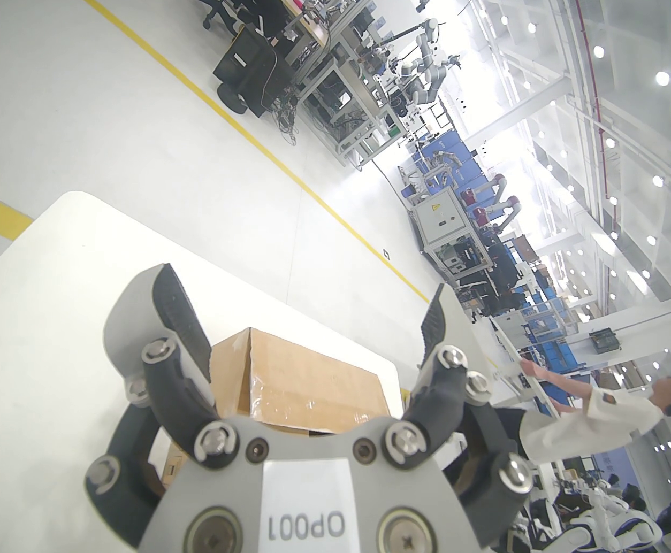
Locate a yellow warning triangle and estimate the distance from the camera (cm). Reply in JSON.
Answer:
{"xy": [436, 207], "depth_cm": 489.9}

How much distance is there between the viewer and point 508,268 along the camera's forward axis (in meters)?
5.073

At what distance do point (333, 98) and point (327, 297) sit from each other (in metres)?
3.045

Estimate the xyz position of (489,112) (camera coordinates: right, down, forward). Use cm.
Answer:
(370.7, -394.3, 608.4)

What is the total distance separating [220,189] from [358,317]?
4.528 feet

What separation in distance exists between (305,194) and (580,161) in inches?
300.44

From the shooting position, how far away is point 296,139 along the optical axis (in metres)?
2.603

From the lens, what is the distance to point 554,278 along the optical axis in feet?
23.957

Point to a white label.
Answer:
(305,524)

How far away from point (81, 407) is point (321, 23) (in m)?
3.298

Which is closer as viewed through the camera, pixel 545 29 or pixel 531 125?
pixel 545 29

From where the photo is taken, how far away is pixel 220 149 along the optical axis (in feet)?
5.299

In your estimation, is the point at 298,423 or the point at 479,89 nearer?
the point at 298,423

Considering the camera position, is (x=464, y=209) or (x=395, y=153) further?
(x=395, y=153)

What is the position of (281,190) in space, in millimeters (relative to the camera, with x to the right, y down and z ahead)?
(-425, -679, 1990)

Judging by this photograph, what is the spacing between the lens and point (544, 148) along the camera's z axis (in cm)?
646.5

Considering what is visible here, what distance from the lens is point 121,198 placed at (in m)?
1.000

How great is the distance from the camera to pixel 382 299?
2621 millimetres

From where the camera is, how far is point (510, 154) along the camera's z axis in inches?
256.81
